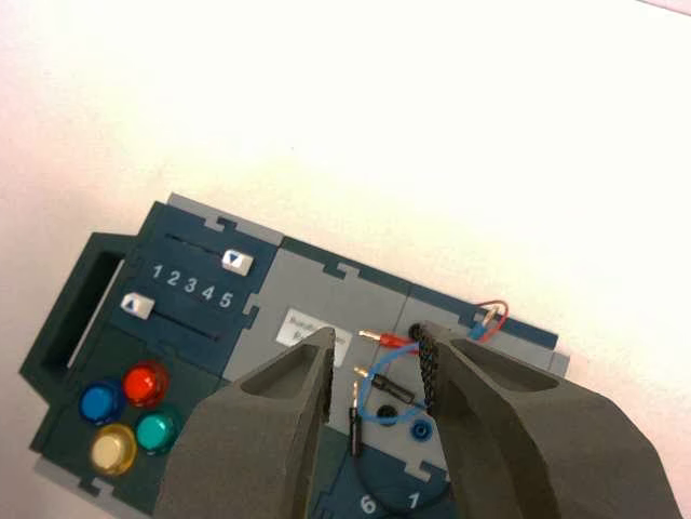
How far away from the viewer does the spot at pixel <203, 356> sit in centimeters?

32.3 centimetres

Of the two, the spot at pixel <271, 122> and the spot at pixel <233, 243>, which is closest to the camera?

The spot at pixel <233, 243>

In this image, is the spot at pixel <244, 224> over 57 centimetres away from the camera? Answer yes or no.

No

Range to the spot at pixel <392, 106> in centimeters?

44.4 centimetres

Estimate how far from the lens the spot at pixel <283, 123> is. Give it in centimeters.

45.7 centimetres

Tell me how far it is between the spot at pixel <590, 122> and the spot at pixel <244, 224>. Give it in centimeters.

31.8 centimetres

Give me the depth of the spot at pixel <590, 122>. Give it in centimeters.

41.1 centimetres

